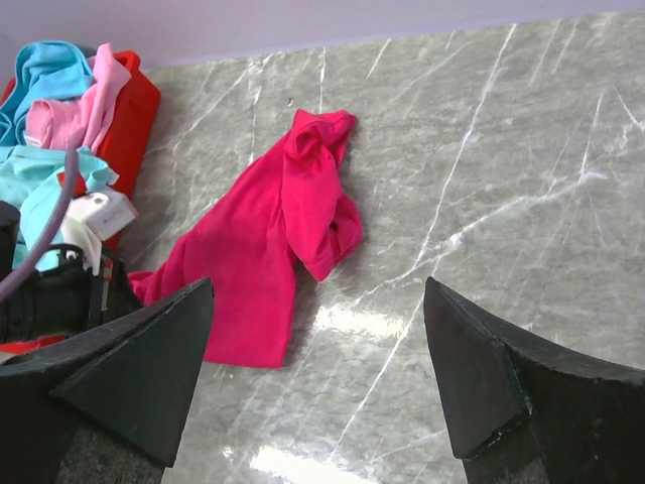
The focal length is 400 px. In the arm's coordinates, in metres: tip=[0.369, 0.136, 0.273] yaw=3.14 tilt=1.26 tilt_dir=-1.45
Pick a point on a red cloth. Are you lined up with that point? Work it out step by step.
Red cloth: at (285, 212)
Spot straight below the gripper: (425, 351)
Gap right in the picture ~ -0.119 m
Gap up in the picture ~ 0.135 m
Picture right, in the arm's axes = (cos(yaw), sin(yaw)) = (cos(3.14), sin(3.14)) = (-1.000, 0.002)
Picture up, in the arm's axes = (-sin(yaw), cos(yaw)) = (-0.002, -1.000)
Move = gap right * picture right + gap up * picture up = -0.119 * (-1.000, 0.002) + 0.135 * (-0.002, -1.000) = (0.119, -0.135) m
Goal = tip + move = (0.369, 0.136) + (0.119, -0.135) = (0.488, 0.001) m
Distance to move = sqrt(0.119**2 + (-0.135)**2) = 0.180 m
Lined up (within 0.02 m)? 0.180 >= 0.02, so no
